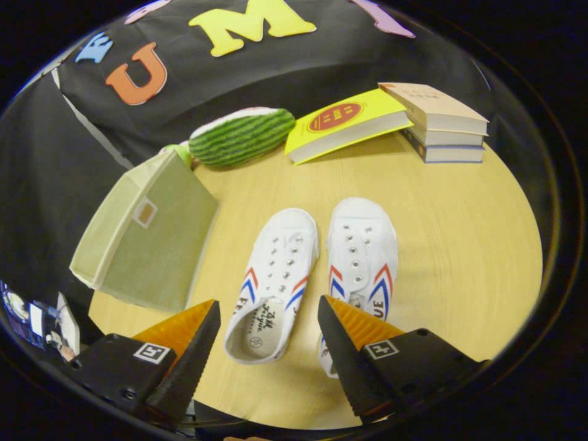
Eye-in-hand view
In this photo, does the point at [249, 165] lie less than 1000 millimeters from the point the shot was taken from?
Yes.
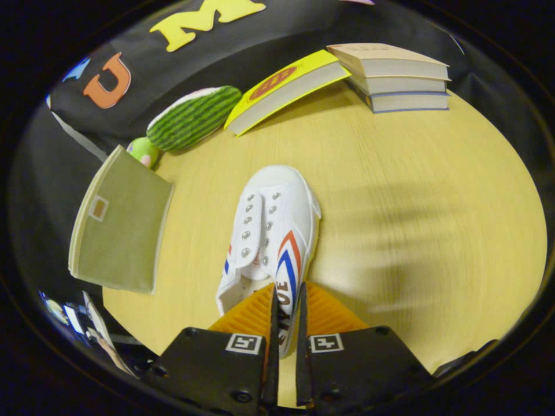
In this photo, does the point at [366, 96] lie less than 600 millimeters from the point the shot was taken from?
Yes.
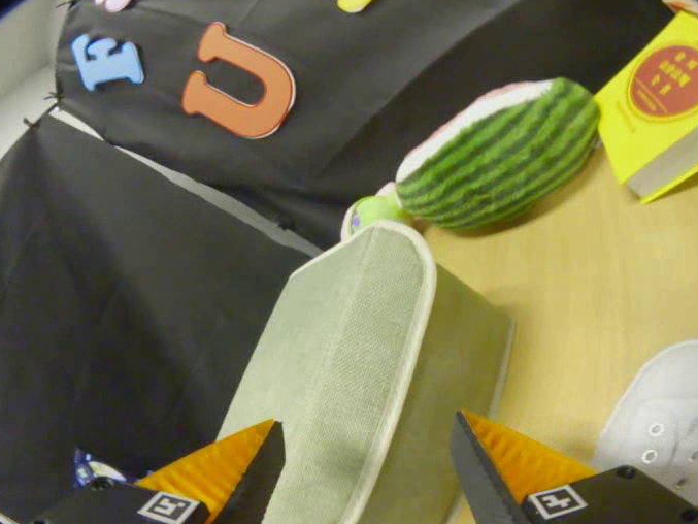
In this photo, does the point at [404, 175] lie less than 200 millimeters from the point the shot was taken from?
No.
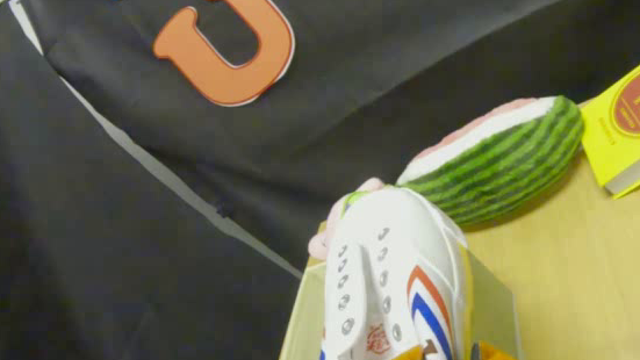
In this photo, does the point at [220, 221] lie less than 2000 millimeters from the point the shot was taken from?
Yes.
